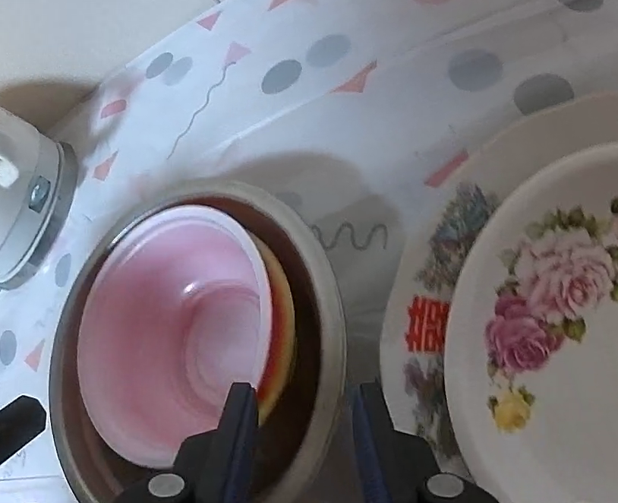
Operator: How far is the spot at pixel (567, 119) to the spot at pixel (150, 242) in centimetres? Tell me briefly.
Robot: Estimated: 19.6 centimeters.
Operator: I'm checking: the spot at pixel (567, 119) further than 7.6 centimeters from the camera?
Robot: Yes.
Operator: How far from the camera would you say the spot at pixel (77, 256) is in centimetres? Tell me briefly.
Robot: Maybe 33.5 centimeters.
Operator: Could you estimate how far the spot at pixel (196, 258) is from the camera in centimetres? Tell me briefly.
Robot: 23.2 centimeters, roughly.
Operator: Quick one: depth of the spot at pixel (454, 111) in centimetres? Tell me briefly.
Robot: I'd estimate 22.5 centimeters.
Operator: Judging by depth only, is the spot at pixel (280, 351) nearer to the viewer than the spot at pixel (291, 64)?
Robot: Yes.
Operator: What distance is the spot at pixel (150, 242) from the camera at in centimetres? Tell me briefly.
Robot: Approximately 22.2 centimeters.
